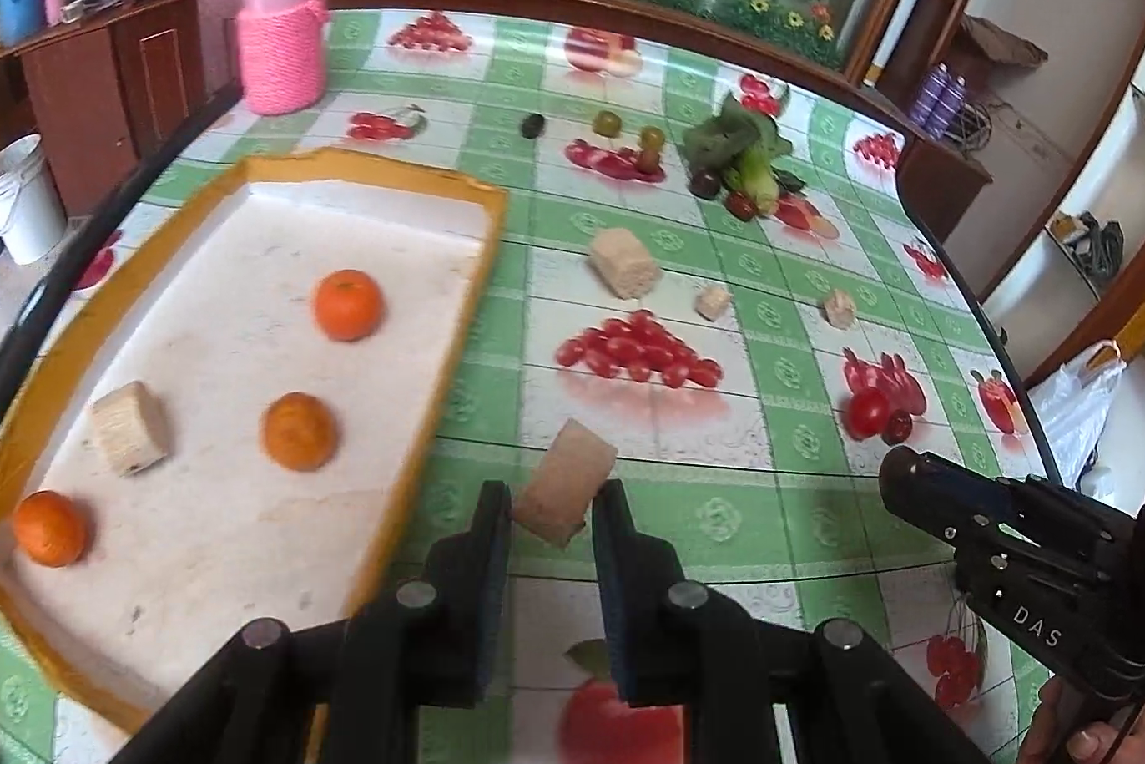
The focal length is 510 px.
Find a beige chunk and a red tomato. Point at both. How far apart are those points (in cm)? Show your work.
Beige chunk: at (577, 464), depth ≈ 11.8 cm
Red tomato: at (619, 751), depth ≈ 15.2 cm
Gap in the image plane ≈ 12.4 cm
Depth gap = 15.2 - 11.8 = 3.4 cm
Total distance = √(gap in the image plane² + depth gap²) = √(12.4² + 3.4²) = 12.9 cm
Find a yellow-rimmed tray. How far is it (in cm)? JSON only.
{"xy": [215, 539], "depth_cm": 16.8}
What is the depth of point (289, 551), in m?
0.174
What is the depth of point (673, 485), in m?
0.231
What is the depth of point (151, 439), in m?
0.165
